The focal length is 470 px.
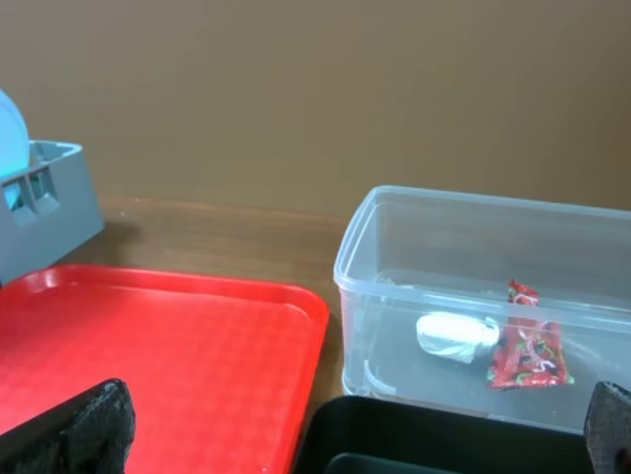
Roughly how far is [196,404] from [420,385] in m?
0.158

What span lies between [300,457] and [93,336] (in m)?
0.236

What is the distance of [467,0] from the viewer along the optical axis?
19.39 inches

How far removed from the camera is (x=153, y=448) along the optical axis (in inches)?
12.24

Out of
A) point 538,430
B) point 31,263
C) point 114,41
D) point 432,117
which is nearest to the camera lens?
point 538,430

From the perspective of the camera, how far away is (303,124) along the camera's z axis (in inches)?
23.59

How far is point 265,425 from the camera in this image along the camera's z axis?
325mm

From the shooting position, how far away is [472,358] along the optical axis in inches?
11.60

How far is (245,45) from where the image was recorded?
57.1cm

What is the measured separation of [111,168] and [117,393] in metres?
0.662

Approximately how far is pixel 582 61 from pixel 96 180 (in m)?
0.651

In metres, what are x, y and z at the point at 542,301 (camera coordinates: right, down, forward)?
(0.223, 0.063, 0.444)

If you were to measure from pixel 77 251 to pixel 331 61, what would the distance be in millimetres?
361

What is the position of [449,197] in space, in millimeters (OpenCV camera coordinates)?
(123, -36, 423)

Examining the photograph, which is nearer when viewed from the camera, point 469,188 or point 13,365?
point 13,365

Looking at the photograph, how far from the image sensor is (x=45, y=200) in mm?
523

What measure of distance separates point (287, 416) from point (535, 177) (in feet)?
1.374

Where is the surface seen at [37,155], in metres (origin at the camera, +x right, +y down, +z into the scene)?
(-0.325, -0.096, 0.584)

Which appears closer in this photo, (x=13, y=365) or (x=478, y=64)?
(x=13, y=365)

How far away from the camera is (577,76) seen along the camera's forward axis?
49.8cm

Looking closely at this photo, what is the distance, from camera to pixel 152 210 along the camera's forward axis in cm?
65.4

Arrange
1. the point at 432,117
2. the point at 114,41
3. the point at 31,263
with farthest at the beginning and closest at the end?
the point at 114,41, the point at 432,117, the point at 31,263

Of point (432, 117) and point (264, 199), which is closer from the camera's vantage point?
point (432, 117)
